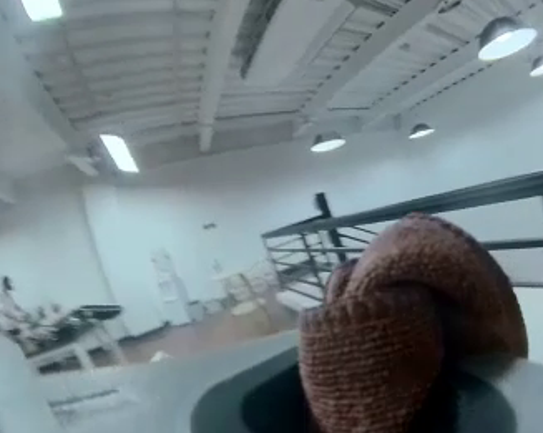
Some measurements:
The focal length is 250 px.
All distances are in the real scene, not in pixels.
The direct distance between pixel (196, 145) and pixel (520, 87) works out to 6.67 meters.
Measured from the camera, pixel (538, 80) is 2.66 meters away.
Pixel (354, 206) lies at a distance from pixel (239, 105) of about 3.32 meters.
